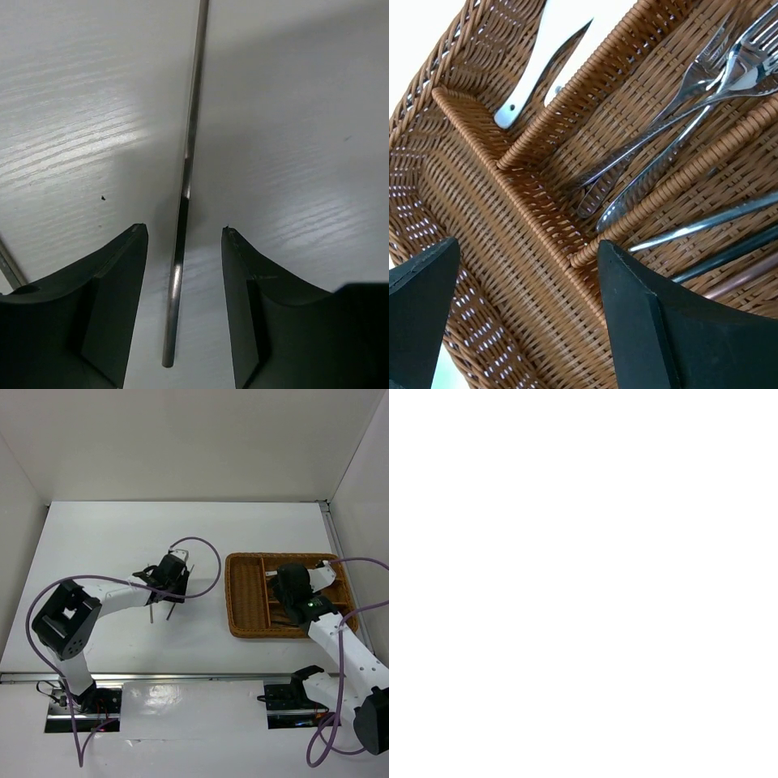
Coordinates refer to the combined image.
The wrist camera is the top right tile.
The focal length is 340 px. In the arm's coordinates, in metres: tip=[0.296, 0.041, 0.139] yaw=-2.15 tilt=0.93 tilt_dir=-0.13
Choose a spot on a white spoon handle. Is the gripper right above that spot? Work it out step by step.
White spoon handle: pixel (531, 79)
Spot straight below the gripper: (612, 221)
Gap right in the image: about -0.066 m
Gap up in the image: about 0.111 m
Image right, in the arm's axes = (cos(yaw), sin(yaw)) = (cos(-2.15), sin(-2.15)) = (-0.547, -0.837)
Image up, in the arm's axes = (-sin(yaw), cos(yaw)) = (0.837, -0.547)
Move = gap right * image right + gap up * image up = -0.066 * (-0.547, -0.837) + 0.111 * (0.837, -0.547) = (0.129, -0.005) m
Target = tip + move = (0.296, 0.041) + (0.129, -0.005) = (0.425, 0.036) m
Distance to move = sqrt(0.129^2 + (-0.005)^2) = 0.129 m
Lined up (within 0.02 m)? 0.129 >= 0.02, so no
